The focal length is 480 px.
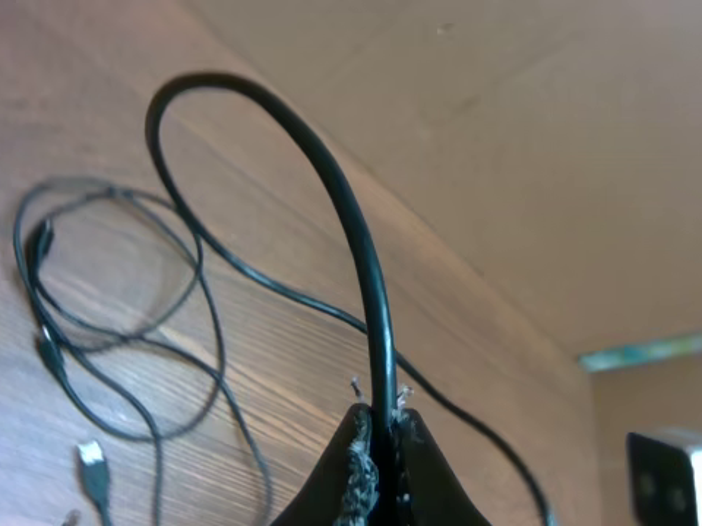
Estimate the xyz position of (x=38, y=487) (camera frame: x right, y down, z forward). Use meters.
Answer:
(-0.216, 0.156, 0.347)

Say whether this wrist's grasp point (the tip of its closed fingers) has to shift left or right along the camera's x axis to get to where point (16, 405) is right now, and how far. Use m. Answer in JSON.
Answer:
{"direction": "left", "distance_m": 0.243}

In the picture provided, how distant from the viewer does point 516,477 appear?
730mm

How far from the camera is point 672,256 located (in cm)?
74.4

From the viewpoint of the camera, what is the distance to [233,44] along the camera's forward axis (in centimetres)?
62.4

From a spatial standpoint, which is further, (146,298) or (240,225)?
(240,225)

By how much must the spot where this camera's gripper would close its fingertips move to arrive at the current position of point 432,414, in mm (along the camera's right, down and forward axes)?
(105, 174, 552)

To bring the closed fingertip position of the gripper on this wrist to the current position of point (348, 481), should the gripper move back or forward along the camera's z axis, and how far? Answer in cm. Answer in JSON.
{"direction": "back", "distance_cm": 3.1}

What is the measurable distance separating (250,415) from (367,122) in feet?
1.39

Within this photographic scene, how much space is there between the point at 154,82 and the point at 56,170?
0.511ft

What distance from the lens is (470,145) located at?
671mm

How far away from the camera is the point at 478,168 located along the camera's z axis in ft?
2.29

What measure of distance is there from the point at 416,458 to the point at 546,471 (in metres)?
0.86

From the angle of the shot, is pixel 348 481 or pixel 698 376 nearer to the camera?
pixel 348 481

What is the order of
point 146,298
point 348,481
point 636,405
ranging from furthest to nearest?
point 636,405, point 146,298, point 348,481

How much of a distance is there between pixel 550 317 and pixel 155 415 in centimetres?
77.7

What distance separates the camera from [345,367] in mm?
570

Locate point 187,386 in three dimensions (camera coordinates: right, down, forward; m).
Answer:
(-0.145, 0.111, 0.439)

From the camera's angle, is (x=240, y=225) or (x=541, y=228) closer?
(x=240, y=225)

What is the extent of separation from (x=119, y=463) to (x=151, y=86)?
37.1 cm

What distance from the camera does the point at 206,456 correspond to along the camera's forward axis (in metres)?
0.43

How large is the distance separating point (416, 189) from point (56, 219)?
19.42 inches

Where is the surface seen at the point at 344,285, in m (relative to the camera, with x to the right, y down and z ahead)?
(-0.007, 0.029, 0.615)

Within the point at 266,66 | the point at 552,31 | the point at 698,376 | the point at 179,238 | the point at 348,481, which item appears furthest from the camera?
the point at 698,376

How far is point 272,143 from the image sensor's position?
61.5 centimetres

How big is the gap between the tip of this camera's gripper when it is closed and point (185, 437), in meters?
0.38

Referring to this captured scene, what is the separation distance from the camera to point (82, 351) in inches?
15.43
